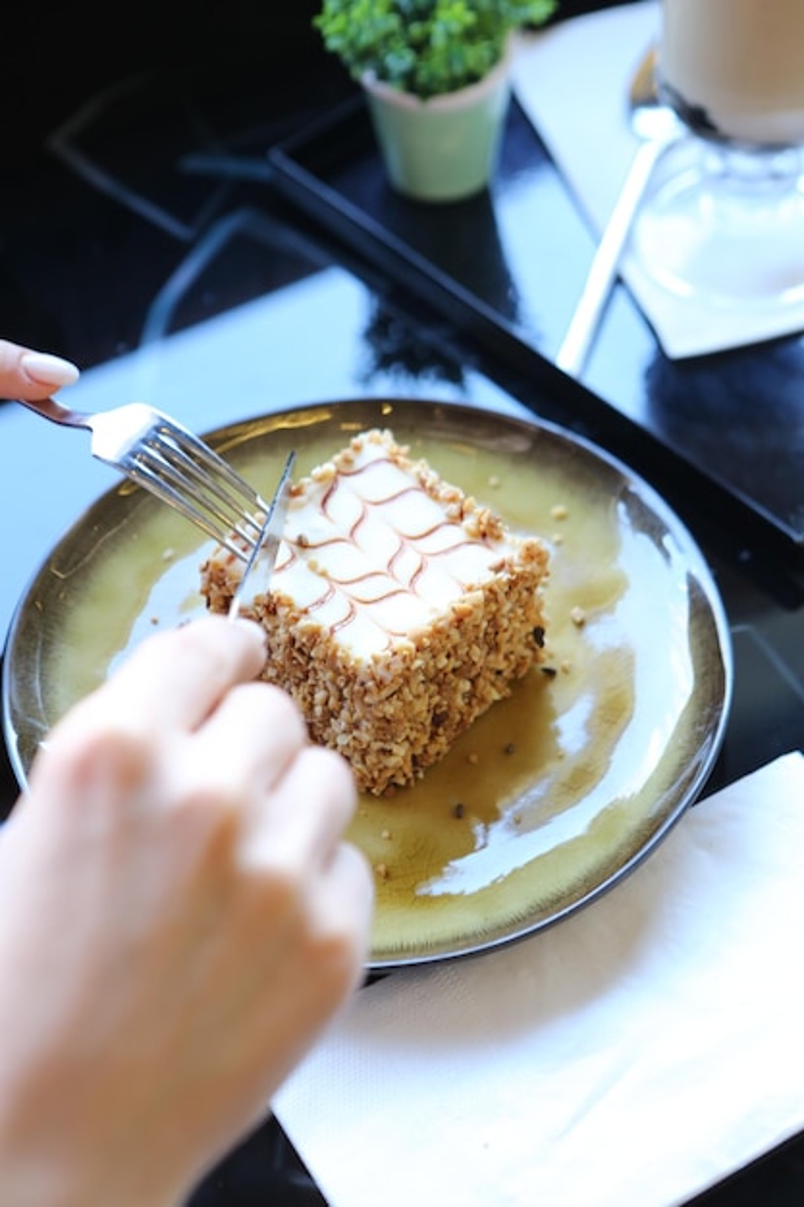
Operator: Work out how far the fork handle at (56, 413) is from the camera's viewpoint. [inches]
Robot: 26.1 in, roughly.
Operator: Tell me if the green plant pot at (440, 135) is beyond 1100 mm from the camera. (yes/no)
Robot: No
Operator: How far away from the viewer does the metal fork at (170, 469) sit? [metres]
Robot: The metal fork at (170, 469) sits about 0.655 m away.
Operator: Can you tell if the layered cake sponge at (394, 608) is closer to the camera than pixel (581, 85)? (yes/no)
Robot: Yes
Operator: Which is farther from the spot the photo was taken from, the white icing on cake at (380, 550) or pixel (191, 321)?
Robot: Farther: pixel (191, 321)
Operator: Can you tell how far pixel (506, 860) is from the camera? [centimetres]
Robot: Depth: 63.5 cm.
